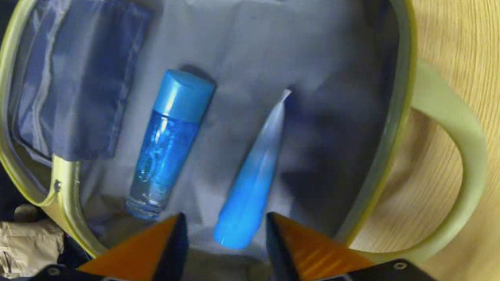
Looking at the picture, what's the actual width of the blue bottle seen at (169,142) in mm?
The width of the blue bottle seen at (169,142) is 35 millimeters.
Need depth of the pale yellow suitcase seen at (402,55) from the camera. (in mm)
The distance from the camera to the pale yellow suitcase seen at (402,55) is 95 millimeters.
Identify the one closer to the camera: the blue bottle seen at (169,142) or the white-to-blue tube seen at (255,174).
Weighing the blue bottle seen at (169,142) against the white-to-blue tube seen at (255,174) for camera distance, the nearer is the white-to-blue tube.
